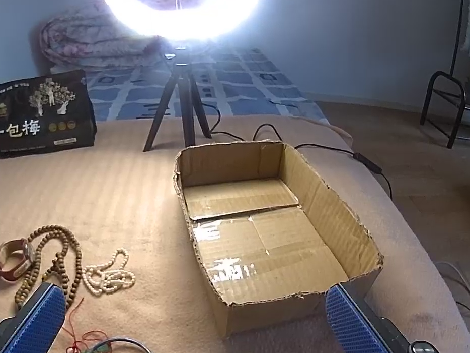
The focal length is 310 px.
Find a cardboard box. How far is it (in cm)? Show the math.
Pixel: (273, 236)
Edge pixels: (194, 248), (344, 202)
Apparent size = √((344 − 194)² + (248 − 202)²) = 157 px
Real size ≈ 18.5 cm
Depth = focal length × real size / apparent size = 310 × 18.5 / 157 = 36.5 cm
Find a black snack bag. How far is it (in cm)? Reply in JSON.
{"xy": [47, 113], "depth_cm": 54.4}
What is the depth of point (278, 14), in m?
1.488
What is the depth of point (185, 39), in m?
0.442
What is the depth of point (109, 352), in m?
0.254
